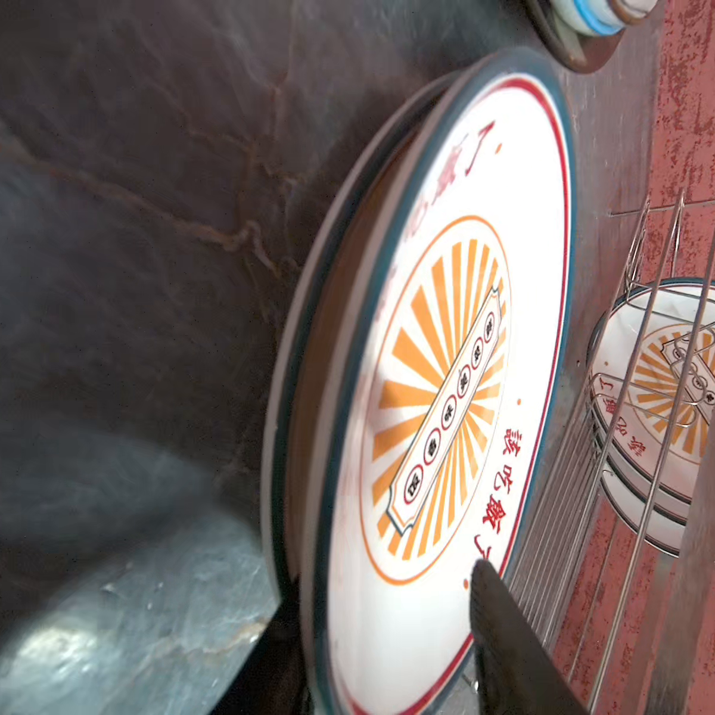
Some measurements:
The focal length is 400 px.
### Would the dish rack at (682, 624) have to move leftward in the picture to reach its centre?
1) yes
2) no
1

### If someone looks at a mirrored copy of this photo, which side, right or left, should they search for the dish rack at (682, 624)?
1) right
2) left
2

